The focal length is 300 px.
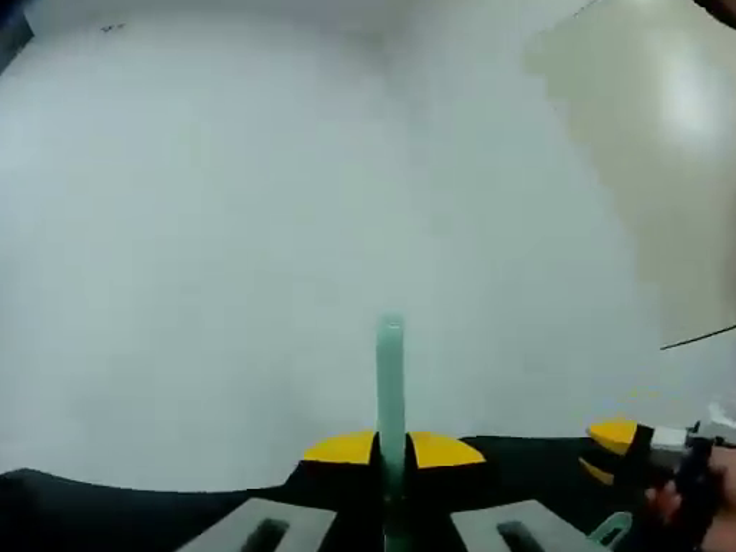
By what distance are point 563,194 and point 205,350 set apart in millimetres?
795

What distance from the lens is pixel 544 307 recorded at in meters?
0.56

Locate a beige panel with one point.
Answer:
(700, 154)

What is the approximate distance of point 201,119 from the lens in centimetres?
66.5

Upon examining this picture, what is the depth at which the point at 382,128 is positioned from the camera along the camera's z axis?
3.083 feet

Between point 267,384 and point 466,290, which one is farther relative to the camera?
point 466,290

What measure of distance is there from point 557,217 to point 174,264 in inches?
31.93

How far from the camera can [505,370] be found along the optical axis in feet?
2.11

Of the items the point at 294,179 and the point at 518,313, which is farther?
the point at 294,179

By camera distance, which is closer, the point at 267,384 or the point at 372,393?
the point at 267,384

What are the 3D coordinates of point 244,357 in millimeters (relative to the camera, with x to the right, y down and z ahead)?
(-254, 163, 568)

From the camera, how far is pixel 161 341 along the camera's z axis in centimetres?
49.8

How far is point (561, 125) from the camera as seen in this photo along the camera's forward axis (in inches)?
19.59

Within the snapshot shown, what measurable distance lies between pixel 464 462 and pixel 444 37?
121.8cm

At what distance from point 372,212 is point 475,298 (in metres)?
0.36

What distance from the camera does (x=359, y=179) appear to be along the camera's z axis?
0.83 m

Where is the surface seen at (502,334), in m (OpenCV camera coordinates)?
(0.318, 0.138, 0.659)

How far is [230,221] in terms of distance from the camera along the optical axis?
25.04 inches

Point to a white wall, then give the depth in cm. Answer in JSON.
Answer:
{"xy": [213, 225], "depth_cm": 61.5}
